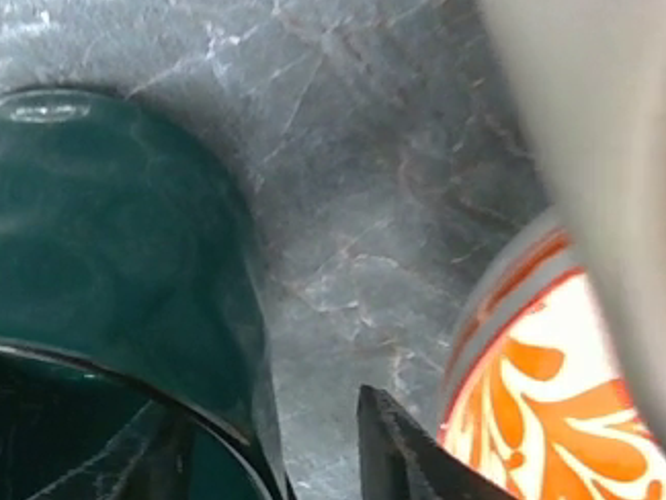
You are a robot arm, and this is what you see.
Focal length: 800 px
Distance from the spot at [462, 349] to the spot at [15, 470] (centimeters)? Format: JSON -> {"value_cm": 10.4}
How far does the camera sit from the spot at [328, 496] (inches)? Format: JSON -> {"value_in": 9.9}
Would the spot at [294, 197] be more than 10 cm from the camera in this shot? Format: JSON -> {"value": true}
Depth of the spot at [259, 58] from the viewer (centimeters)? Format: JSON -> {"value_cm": 16.8}
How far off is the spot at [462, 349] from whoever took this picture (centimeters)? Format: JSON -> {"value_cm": 14.9}
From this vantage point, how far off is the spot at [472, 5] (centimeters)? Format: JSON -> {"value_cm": 16.6}
